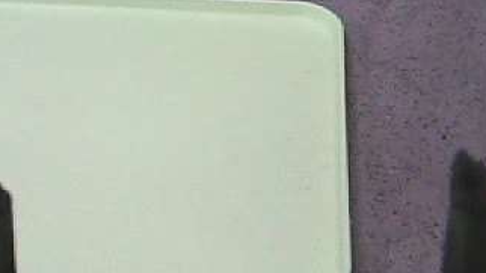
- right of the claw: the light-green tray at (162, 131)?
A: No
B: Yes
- A
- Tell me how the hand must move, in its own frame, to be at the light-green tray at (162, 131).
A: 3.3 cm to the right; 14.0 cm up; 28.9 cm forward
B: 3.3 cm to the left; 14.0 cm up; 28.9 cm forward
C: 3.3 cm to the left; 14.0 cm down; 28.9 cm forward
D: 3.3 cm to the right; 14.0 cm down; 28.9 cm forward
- C
